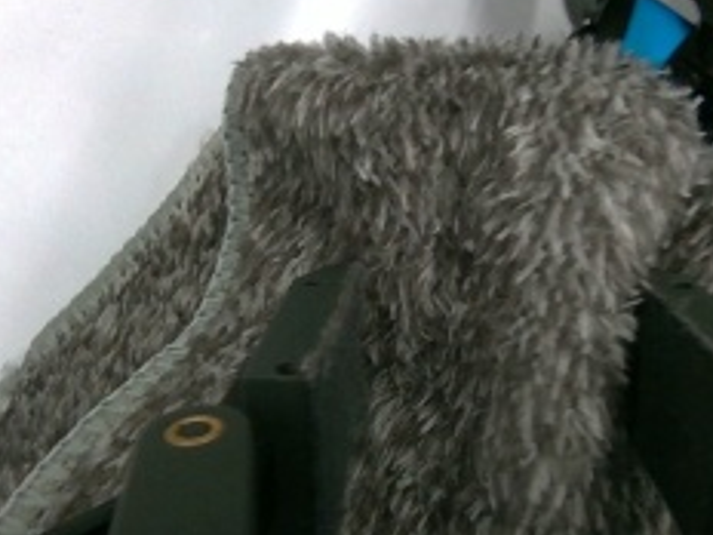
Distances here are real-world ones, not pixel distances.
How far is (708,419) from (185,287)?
4.03 inches

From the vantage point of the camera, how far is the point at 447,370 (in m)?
0.110

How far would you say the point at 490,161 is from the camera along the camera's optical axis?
10.9 centimetres

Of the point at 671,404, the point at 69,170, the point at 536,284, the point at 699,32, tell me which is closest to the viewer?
the point at 671,404

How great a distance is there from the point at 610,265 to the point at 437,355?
0.033m

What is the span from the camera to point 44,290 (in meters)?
0.154

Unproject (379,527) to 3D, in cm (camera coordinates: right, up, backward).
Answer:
(0.4, -4.3, -10.9)

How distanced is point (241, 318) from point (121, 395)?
0.083 feet

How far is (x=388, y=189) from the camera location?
0.364 ft

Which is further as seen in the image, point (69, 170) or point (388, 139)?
point (69, 170)

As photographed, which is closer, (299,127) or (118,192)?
(299,127)

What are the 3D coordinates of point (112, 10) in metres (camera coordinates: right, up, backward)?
(-0.063, 0.067, -0.182)

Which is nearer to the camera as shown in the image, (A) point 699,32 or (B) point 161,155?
(A) point 699,32

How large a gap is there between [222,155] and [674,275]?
10.1 centimetres

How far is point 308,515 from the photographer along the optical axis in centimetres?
7.0

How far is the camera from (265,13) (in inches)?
7.26

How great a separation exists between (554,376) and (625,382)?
0.035 ft

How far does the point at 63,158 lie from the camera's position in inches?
6.53

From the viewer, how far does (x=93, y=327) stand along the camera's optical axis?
147 millimetres

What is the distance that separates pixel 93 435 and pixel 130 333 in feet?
0.109

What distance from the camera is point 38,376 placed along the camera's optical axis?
0.144 metres

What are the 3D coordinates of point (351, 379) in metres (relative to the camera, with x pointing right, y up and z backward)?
(0.000, -0.015, -0.090)

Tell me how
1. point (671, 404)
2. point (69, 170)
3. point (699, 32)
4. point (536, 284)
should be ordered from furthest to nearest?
point (69, 170), point (699, 32), point (536, 284), point (671, 404)
